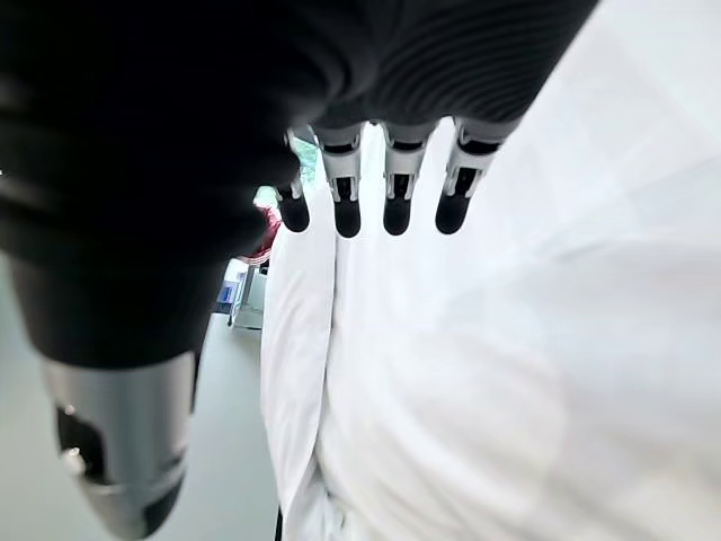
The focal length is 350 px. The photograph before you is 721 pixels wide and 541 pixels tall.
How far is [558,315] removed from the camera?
5.79 inches

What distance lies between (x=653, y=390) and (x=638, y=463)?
24 mm

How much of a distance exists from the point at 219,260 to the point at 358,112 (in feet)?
0.178

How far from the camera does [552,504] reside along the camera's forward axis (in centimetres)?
14.1

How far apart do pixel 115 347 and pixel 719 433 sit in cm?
14.9

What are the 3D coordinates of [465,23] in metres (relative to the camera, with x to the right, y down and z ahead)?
(0.022, -0.047, 0.064)

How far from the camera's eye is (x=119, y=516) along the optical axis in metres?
0.079

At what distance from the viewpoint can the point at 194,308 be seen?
6.5 centimetres

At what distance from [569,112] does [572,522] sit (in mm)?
177

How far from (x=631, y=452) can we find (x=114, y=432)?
0.478 ft

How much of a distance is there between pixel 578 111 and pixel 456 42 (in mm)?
138

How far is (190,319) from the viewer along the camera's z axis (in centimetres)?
6.6

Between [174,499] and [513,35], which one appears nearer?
[513,35]

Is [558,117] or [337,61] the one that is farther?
[558,117]

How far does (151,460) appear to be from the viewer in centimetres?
7.5

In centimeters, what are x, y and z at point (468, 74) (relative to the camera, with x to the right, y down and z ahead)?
(2.6, -4.4, 7.5)

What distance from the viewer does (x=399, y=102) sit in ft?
0.271

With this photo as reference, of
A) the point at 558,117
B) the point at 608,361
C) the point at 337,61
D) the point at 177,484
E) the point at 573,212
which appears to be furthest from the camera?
the point at 558,117

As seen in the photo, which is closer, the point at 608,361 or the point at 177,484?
the point at 177,484

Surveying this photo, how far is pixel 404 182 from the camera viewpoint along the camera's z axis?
0.474 feet

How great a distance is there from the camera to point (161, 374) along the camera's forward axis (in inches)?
2.66

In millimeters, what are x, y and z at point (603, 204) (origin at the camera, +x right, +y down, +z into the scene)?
(103, -33, 142)

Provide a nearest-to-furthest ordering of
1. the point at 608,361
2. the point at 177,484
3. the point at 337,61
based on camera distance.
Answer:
the point at 337,61
the point at 177,484
the point at 608,361
